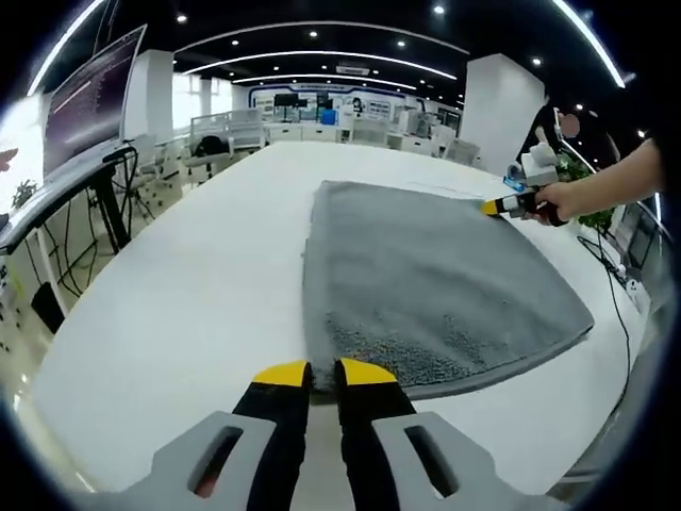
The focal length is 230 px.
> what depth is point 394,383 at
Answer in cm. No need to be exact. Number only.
8
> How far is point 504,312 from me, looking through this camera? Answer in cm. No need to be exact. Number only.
17
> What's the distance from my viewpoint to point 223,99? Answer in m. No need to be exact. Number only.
4.52
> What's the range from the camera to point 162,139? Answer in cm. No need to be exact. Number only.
274
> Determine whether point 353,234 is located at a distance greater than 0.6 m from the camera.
No.
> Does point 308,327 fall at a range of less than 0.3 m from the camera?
Yes.
